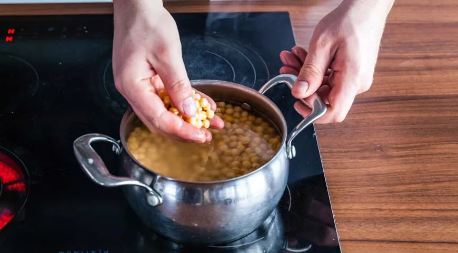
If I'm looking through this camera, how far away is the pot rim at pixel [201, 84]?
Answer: 35.9 inches
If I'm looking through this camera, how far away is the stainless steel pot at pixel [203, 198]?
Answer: 30.8 inches
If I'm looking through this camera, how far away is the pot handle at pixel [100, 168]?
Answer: 30.7 inches
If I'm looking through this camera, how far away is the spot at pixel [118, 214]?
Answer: 35.6 inches
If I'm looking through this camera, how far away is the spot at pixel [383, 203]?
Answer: 36.1 inches
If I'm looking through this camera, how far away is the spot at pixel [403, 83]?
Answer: 43.2 inches
